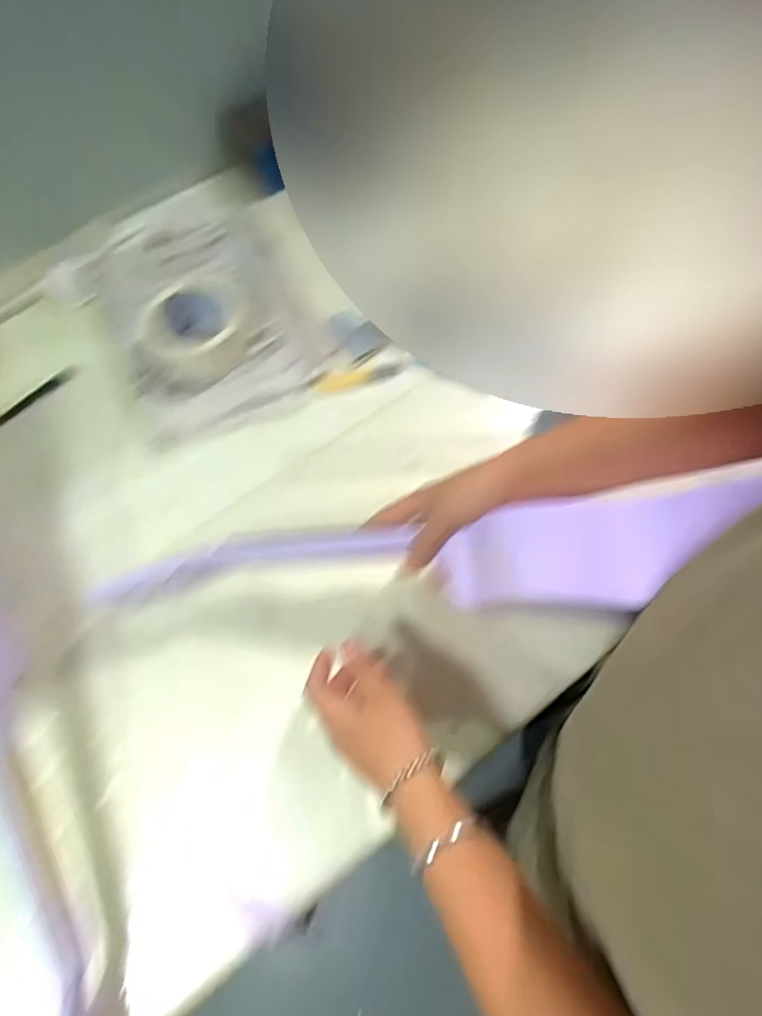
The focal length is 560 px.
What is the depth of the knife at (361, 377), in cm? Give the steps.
Edges: (311, 385), (400, 371)
Real size across the line of sight ≈ 10.0 cm
Apparent size = √((400 - 311)² + (385 - 371)²) = 90 px
Distance from the camera = focal length · real size / apparent size = 560 · 10.0 / 90 = 62.2 cm
